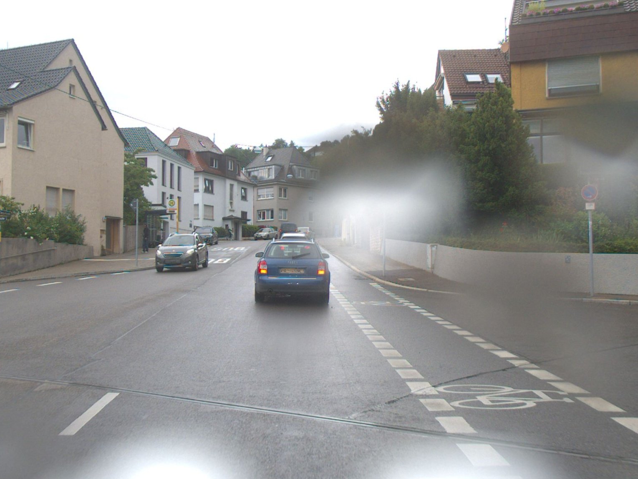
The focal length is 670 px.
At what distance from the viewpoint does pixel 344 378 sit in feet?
24.4

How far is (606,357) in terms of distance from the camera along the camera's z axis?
896 centimetres

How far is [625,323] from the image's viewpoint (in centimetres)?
1248

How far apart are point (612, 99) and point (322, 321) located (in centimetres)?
1827

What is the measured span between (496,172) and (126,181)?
3354cm

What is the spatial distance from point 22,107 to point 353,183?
22562mm

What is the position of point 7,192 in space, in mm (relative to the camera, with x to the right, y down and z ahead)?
(-14940, -2152, 32001)

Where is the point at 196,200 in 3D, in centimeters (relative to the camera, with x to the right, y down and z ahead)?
(-1443, -439, 7902)

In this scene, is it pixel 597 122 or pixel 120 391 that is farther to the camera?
pixel 597 122

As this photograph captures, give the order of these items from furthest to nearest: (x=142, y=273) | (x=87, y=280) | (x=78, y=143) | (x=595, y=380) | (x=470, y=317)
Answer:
(x=78, y=143) → (x=142, y=273) → (x=87, y=280) → (x=470, y=317) → (x=595, y=380)

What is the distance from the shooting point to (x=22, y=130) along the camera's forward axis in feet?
122

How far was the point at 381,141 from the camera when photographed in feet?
120

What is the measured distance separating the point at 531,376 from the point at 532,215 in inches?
639

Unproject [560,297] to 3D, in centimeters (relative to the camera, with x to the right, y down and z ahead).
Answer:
(671, 153, 1893)

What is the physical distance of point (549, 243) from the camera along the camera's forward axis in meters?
20.9

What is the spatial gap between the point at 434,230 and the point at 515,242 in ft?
23.6

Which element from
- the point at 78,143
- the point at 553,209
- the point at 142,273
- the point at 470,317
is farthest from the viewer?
the point at 78,143

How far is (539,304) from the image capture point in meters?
16.7

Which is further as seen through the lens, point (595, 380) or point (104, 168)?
point (104, 168)

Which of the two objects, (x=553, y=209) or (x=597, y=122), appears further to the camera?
(x=597, y=122)

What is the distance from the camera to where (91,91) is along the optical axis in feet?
133

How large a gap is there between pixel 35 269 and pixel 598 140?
25.0 meters

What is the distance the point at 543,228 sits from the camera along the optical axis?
2210 centimetres
